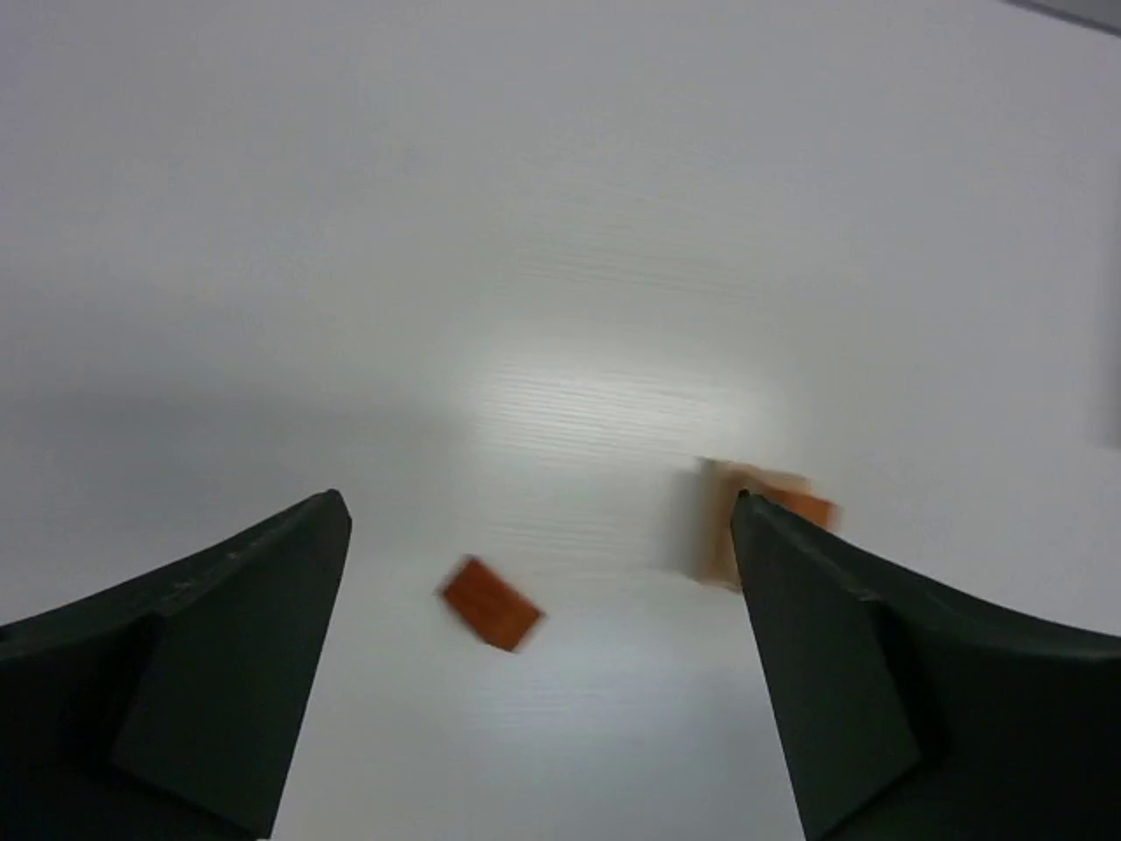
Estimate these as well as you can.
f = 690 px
Question: For this image, determine the depth of the orange block at pixel column 496, row 612. Use m. Answer in JSON.
Answer: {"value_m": 0.394}

Question: Tell me the actual length of the orange block at pixel column 496, row 612. Use m. Answer in JSON.
Answer: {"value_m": 0.055}

Question: Verify: width of the orange block at pixel column 496, row 612 > 0.013m? Answer in JSON.
Answer: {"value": true}

